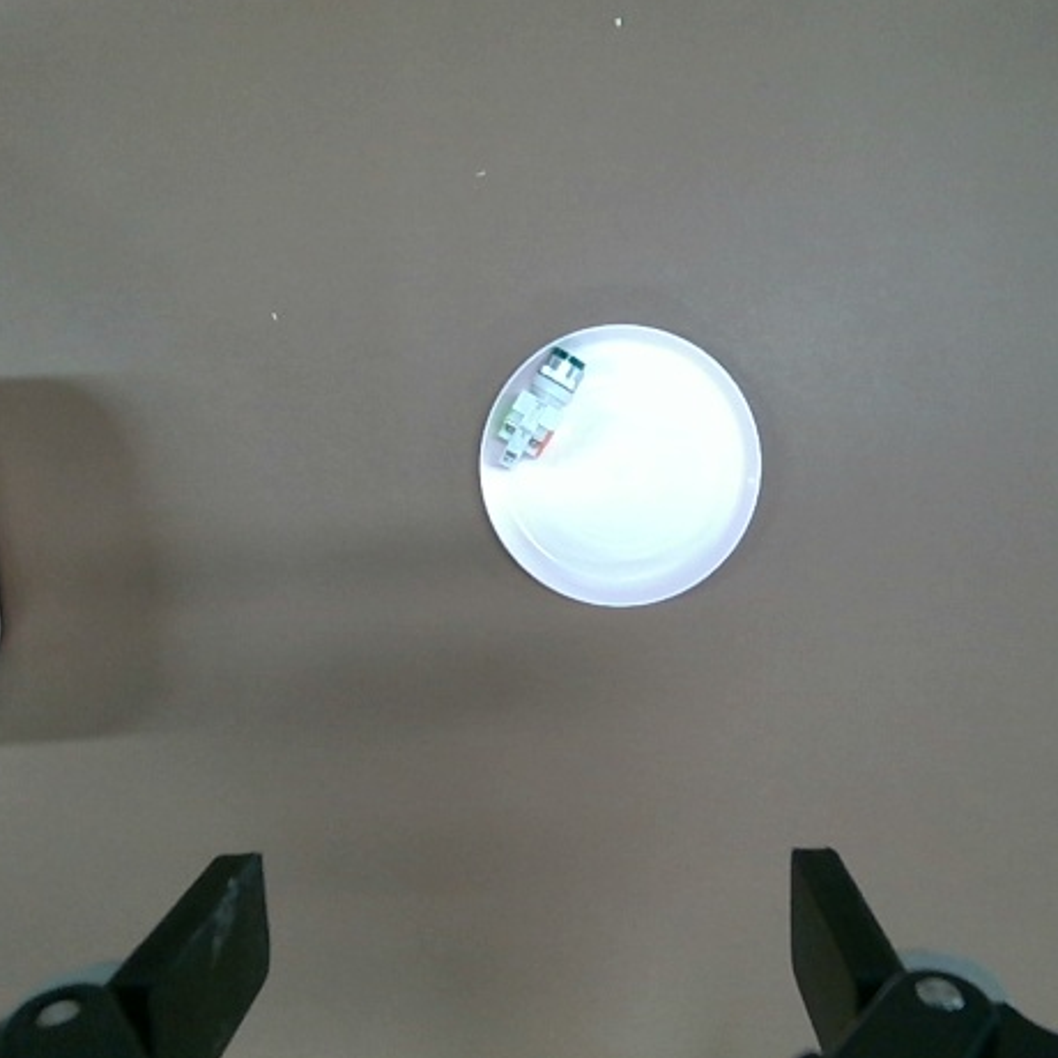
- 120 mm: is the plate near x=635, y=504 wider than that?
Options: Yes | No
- Yes
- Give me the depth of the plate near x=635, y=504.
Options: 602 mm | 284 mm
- 602 mm
